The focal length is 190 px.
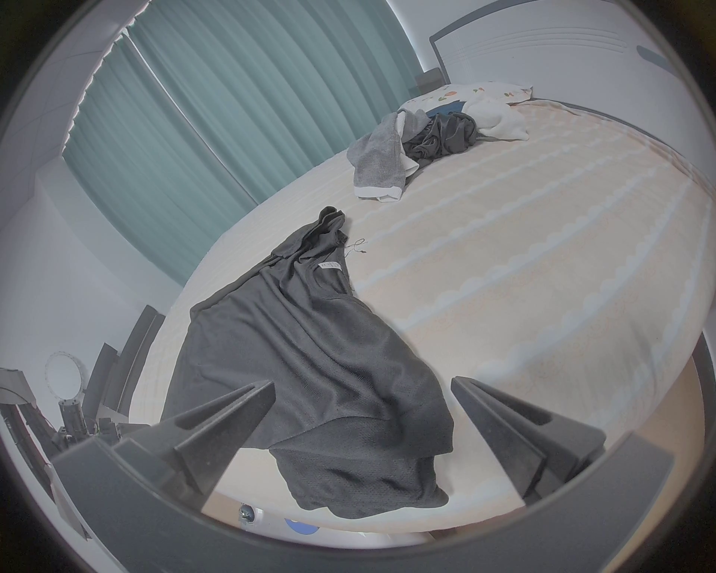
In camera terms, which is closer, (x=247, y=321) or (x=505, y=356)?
(x=505, y=356)

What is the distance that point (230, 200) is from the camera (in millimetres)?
1443

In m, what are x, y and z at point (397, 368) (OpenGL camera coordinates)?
(0.031, -0.063, -0.140)

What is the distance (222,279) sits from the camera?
55.9 cm

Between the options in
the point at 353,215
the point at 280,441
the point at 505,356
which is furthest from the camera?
the point at 353,215

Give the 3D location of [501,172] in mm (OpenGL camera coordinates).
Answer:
(241, 190, -247)

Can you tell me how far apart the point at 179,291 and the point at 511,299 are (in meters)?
3.100

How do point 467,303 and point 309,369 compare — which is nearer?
point 467,303

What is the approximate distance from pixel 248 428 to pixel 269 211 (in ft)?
3.095

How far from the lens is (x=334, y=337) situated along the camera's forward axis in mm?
192

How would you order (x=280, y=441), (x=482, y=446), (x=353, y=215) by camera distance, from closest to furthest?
(x=482, y=446)
(x=280, y=441)
(x=353, y=215)

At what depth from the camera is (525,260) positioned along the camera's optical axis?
152 mm

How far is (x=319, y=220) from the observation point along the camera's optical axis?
32.9 centimetres

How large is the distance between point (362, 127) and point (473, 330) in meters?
1.634

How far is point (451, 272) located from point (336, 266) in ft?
0.475

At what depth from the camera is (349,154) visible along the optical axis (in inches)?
15.54

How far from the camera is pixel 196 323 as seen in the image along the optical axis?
437 millimetres

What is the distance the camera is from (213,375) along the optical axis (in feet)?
0.861

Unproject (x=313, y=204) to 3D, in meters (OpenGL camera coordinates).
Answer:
(-0.130, 0.241, -0.542)

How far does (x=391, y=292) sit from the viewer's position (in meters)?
0.211

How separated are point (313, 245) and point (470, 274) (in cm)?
24.9

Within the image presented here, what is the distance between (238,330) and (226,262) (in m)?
0.490

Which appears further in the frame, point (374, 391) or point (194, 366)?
point (194, 366)
